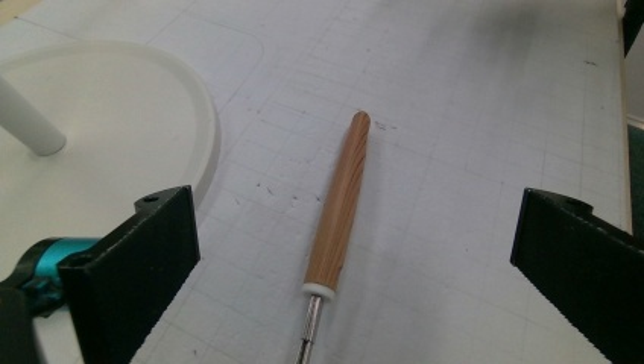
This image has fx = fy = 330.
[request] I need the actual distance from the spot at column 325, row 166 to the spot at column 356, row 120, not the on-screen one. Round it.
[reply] Around 4 cm.
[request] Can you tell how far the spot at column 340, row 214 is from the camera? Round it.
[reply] Depth: 18 cm.
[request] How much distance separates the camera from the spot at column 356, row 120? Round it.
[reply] I'd say 22 cm.
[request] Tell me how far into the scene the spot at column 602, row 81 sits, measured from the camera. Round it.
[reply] 27 cm, roughly.
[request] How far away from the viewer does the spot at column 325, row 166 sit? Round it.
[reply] About 22 cm.
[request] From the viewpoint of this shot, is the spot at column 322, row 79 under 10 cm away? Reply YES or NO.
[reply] NO.
